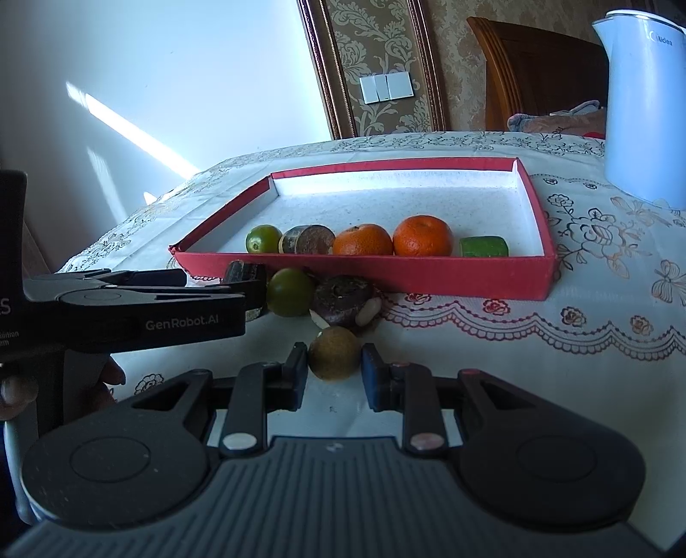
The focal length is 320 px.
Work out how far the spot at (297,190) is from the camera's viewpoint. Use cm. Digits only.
41.5

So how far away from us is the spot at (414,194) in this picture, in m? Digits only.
0.335

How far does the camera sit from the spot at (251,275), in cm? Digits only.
22.6

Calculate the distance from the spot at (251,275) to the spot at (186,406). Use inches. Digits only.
6.5

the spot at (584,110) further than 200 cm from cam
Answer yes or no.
No.

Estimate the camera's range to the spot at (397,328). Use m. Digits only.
0.188

